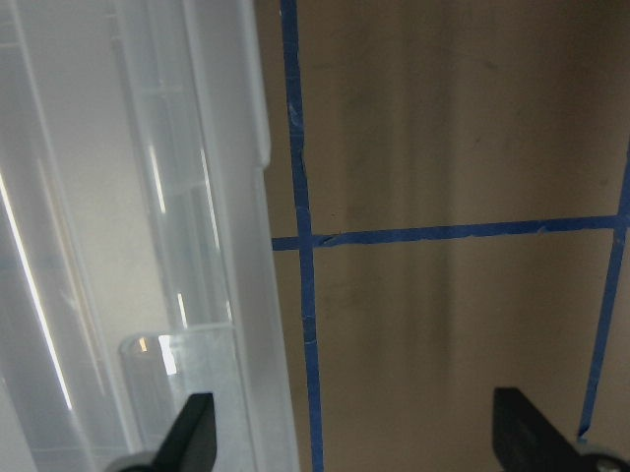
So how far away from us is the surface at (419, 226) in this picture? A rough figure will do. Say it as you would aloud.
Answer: thirty-three centimetres
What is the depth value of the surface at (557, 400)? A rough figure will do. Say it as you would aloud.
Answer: thirty-nine centimetres
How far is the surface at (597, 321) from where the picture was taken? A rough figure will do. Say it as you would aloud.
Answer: thirty-seven centimetres
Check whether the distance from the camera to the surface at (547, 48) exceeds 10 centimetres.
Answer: yes
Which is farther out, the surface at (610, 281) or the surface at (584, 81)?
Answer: the surface at (610, 281)
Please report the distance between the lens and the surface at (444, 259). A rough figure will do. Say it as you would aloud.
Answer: thirty-four centimetres
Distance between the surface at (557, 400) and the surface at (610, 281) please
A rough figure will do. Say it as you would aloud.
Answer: eleven centimetres
